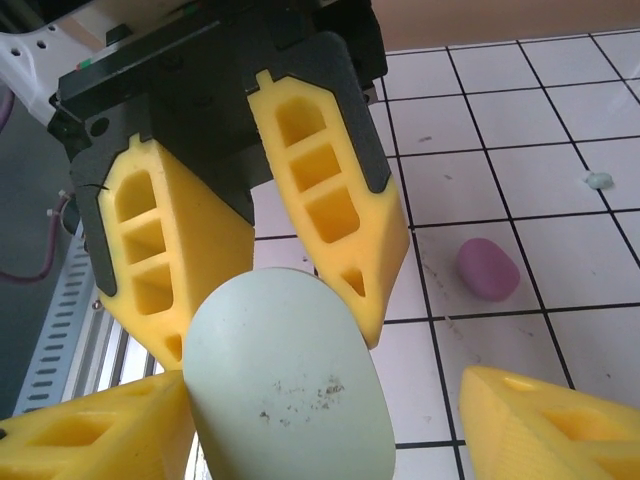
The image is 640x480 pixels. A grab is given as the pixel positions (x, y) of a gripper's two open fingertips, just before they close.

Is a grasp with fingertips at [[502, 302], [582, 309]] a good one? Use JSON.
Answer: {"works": false, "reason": "slips"}

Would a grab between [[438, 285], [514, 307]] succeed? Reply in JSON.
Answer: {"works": false, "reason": "slips"}

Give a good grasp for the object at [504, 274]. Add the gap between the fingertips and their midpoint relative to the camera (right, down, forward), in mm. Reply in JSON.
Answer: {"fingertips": [[448, 262], [521, 280]], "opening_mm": 66, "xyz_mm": [152, 25, 364]}

